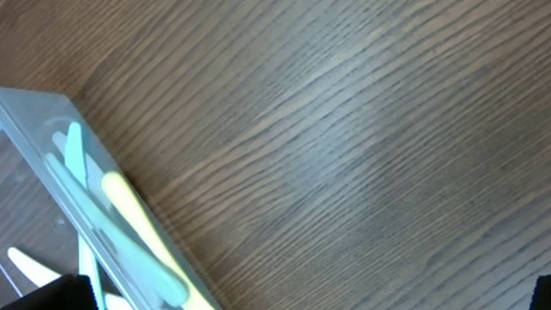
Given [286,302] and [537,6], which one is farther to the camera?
[286,302]

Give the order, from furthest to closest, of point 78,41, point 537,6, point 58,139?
point 78,41 → point 58,139 → point 537,6

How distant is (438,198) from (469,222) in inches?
1.13

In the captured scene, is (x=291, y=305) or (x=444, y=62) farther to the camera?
(x=291, y=305)

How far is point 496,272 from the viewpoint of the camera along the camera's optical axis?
13.13 inches

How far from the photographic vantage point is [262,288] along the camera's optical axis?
1.265 ft

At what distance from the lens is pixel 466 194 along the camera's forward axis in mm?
333

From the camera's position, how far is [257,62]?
0.364 m

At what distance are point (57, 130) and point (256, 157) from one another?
0.159 metres

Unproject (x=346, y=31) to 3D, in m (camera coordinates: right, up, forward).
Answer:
(0.055, 0.094, 0.342)

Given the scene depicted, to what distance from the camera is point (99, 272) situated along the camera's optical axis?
411 mm

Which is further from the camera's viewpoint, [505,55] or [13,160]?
[13,160]

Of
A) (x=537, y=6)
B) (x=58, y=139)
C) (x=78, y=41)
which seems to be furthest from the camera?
(x=78, y=41)

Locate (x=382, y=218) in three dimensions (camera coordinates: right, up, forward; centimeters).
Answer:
(8.3, -4.9, 35.2)

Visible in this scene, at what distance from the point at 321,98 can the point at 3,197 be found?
311 mm

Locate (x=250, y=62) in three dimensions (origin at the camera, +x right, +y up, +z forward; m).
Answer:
(-0.019, 0.074, 0.366)

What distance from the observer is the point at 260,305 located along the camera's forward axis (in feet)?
1.273

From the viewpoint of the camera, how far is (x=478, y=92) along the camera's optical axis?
1.057ft

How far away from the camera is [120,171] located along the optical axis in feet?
1.336

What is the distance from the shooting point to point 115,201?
0.394 meters

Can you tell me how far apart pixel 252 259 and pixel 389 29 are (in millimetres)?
214

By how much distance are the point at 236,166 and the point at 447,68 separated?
18.1cm

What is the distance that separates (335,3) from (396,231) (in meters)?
0.180
